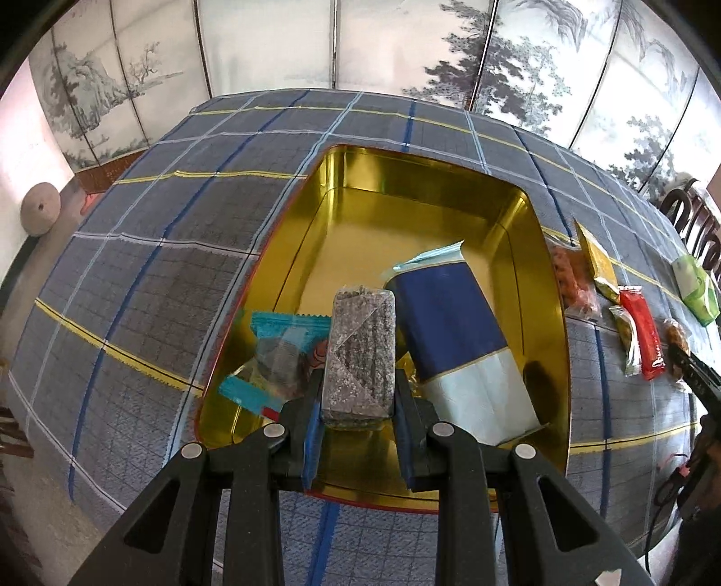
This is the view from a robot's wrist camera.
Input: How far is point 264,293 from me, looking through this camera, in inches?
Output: Approx. 6.0 inches
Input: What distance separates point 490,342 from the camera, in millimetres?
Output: Approx. 135 millimetres
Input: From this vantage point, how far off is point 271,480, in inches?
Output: Approx. 2.3 inches
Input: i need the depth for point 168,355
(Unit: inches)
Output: Approx. 6.2 inches
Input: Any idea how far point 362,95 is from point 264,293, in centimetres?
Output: Approx. 47.1 centimetres
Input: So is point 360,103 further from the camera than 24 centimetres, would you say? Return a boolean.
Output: True
